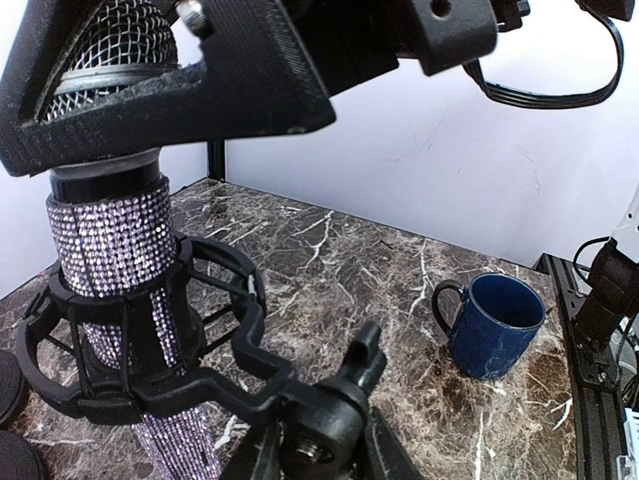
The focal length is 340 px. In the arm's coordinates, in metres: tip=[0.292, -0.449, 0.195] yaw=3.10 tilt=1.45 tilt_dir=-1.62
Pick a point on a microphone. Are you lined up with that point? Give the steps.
Microphone: at (107, 204)
Going straight down, the gripper lands at: (319, 423)
Offset right in the picture: about -0.062 m
Offset up in the picture: about 0.022 m
Picture right, in the arm's axes = (cos(yaw), sin(yaw)) = (cos(3.10), sin(3.10)) = (-0.999, 0.042)
Picture up, in the arm's axes = (-sin(yaw), cos(yaw)) = (-0.042, -0.999)
Move = offset right * picture right + offset up * picture up = -0.062 * (-0.999, 0.042) + 0.022 * (-0.042, -0.999) = (0.061, -0.025) m
New position = tip + move = (0.292, -0.449) + (0.061, -0.025) = (0.353, -0.474) m
Length of the move = sqrt(0.061^2 + (-0.025)^2) = 0.066 m
Lined up (within 0.02 m)? 0.066 >= 0.02, so no
